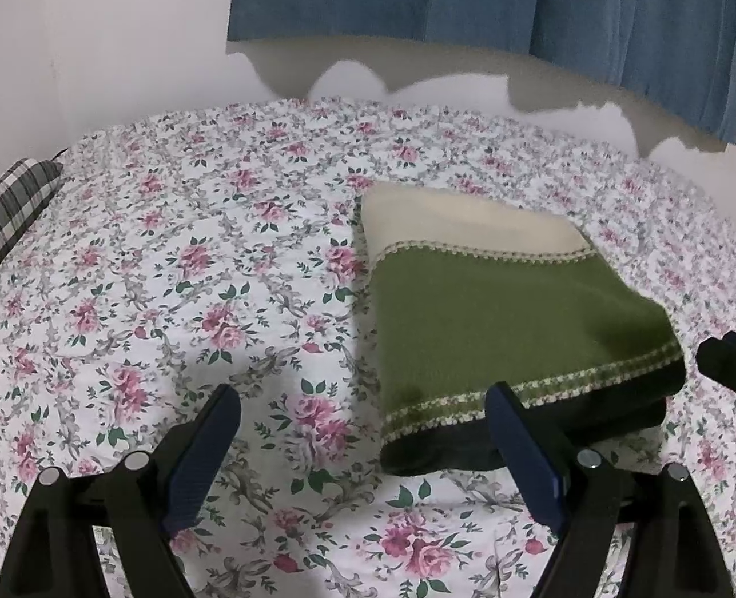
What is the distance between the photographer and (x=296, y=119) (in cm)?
53.7

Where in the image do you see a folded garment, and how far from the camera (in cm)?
(503, 322), 19.8 cm

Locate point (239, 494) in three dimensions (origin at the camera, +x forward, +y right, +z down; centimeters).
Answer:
(17.4, -7.6, 11.6)

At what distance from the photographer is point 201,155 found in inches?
18.13

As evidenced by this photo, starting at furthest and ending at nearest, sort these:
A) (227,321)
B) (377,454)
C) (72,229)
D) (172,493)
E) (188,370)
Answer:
(72,229), (227,321), (188,370), (377,454), (172,493)

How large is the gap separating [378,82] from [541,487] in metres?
0.800

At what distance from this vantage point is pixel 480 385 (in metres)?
0.168

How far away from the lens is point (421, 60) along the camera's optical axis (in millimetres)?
632

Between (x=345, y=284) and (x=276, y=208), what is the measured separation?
133 millimetres

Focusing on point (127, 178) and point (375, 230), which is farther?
point (127, 178)

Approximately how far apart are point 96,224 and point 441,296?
428mm

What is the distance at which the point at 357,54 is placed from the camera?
62.2cm

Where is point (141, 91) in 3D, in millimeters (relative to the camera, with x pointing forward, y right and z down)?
(619, -559, -512)

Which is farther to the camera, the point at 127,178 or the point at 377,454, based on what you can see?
the point at 127,178

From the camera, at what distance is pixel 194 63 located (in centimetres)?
59.7

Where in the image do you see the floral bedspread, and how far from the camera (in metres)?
[189, 282], 0.293 metres

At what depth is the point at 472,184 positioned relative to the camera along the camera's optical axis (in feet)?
1.444

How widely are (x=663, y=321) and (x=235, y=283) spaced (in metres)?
0.346

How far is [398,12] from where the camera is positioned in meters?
0.477
